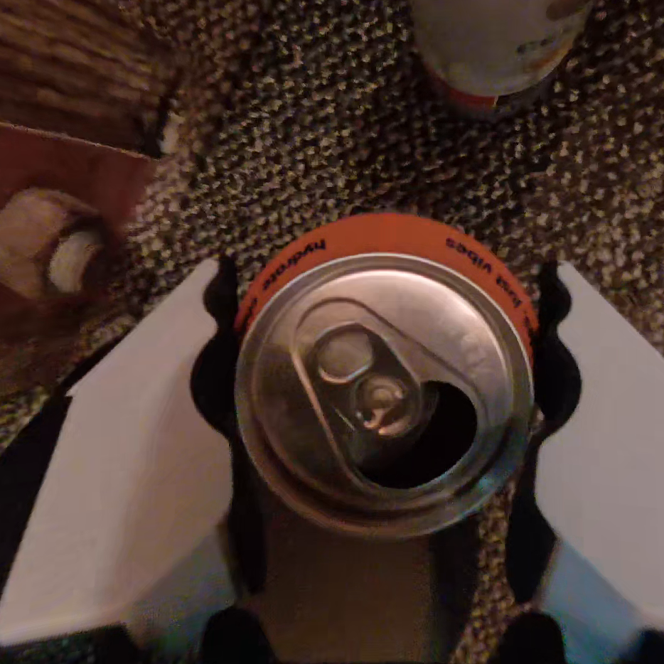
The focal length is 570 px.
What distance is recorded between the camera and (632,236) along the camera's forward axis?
0.801 feet

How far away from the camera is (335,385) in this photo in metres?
0.112

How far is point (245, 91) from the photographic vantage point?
0.272 m

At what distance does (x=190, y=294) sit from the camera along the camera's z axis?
0.120 metres

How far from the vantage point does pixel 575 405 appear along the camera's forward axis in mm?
87

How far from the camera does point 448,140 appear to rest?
0.839 ft

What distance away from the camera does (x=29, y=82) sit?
20.6 cm

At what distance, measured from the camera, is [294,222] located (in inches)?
11.01
